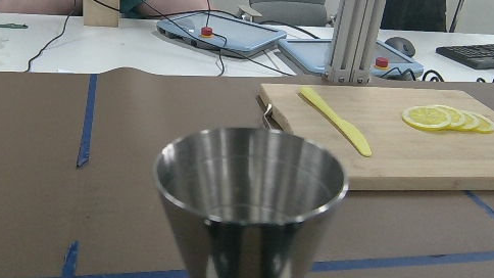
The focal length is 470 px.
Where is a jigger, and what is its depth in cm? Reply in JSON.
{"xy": [250, 195], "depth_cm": 14.6}
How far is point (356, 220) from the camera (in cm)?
44.3
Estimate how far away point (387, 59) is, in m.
1.08
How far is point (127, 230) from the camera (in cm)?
40.1
